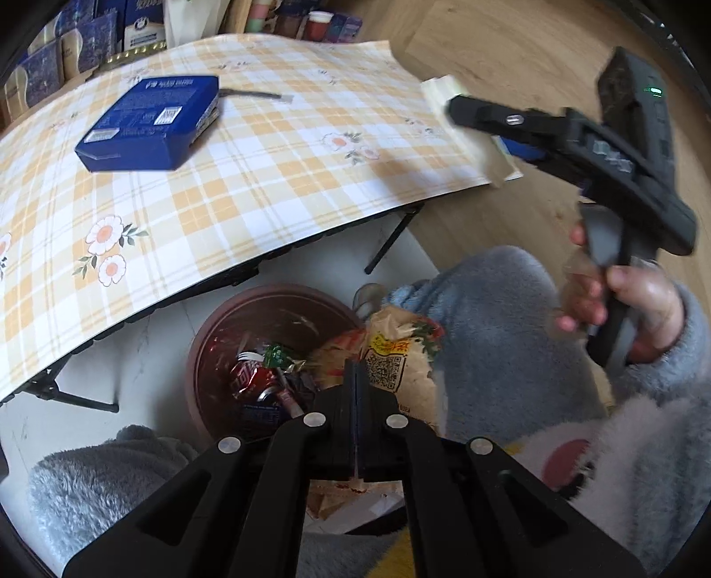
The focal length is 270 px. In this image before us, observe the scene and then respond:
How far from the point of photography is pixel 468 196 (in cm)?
73.4

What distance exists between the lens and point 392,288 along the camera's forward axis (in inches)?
33.49

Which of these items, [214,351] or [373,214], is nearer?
[373,214]

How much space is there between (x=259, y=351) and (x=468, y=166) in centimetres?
51.2

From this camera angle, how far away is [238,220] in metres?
0.201

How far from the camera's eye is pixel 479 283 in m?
0.332

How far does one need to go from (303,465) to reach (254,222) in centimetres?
19.0

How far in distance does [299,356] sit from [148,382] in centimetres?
39.2

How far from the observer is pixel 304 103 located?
0.309 meters

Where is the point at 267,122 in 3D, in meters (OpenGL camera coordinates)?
(-0.102, 0.205, -0.266)

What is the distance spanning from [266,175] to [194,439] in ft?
1.922

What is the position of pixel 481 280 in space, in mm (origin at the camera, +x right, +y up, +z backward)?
(168, 20, -331)

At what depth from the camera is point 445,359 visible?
0.332m

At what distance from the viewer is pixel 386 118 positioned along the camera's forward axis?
36.3 centimetres

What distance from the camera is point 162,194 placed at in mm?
183

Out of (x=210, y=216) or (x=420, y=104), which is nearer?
(x=210, y=216)

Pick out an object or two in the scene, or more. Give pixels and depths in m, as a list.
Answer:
- red can [249, 378]: 0.476 m
- round dark red bin [276, 292]: 0.356 m
- blue coffee box [151, 122]: 0.160 m
- wrapped spoon [253, 94]: 0.284 m
- tub [471, 134]: 0.123 m
- checked table [267, 178]: 0.229 m
